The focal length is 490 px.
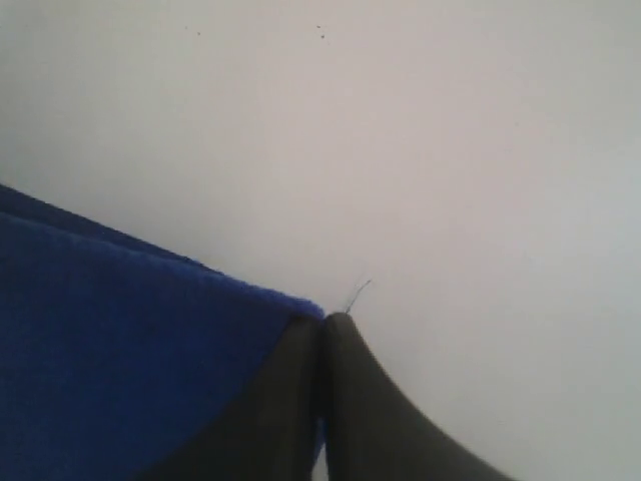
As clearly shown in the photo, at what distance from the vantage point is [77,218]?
0.716 ft

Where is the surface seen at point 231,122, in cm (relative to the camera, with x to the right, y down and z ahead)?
(-4.3, -4.8, 24.1)

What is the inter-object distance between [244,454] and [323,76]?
21.7cm

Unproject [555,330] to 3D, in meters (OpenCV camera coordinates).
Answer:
(0.101, 0.047, 0.213)

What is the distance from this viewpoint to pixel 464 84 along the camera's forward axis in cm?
25.5

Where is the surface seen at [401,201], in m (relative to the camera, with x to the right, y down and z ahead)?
(0.038, -0.009, 0.231)

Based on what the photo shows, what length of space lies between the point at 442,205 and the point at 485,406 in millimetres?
88

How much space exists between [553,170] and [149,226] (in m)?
0.191

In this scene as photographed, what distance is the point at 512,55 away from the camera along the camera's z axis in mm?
263

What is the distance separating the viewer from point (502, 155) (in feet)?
0.793

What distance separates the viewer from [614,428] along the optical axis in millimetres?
200

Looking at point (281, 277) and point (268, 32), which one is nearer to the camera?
point (281, 277)

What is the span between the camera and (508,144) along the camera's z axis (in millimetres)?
244

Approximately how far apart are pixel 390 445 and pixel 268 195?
0.171 metres

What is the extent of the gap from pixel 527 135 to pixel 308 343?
0.193m

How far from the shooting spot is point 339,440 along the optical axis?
7.0 cm

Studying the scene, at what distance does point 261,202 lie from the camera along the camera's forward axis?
22.7 cm

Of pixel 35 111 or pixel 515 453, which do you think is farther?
pixel 35 111

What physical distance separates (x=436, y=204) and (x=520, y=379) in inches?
3.23

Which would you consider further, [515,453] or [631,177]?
[631,177]

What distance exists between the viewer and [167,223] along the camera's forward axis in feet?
0.727
